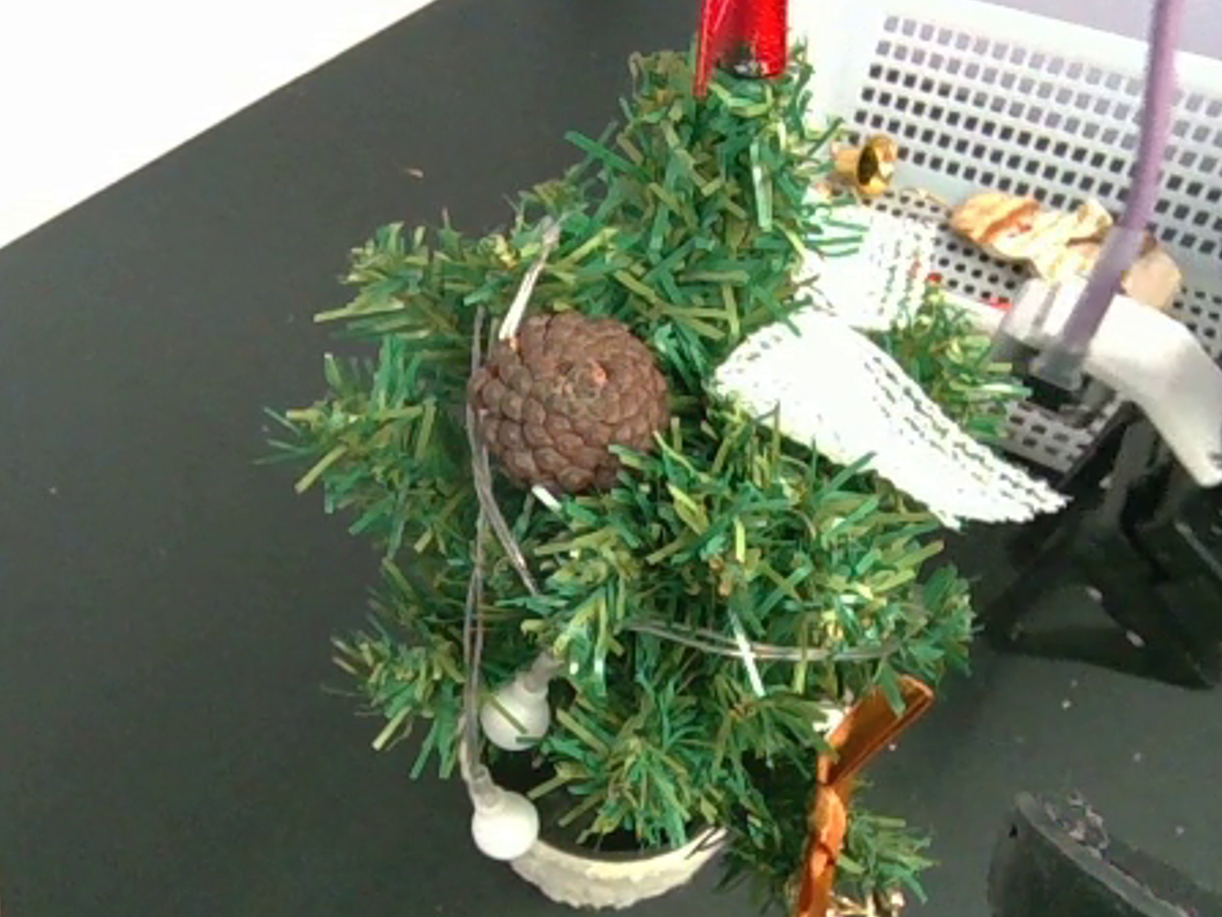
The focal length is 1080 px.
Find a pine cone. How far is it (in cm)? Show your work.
Pixel: (576, 391)
Opposite edges: (500, 464), (634, 339)
Apparent size = sqrt((634 - 500)**2 + (464 - 339)**2) = 183 px
Physical size ~ 3.6 cm
Depth = focal length * physical size / apparent size = 1080 * 3.6 / 183 = 21.2 cm
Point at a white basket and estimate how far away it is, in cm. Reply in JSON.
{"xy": [1007, 99], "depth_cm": 61.3}
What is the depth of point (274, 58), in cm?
73.5
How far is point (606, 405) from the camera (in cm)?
20.5
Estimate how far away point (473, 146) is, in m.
0.701
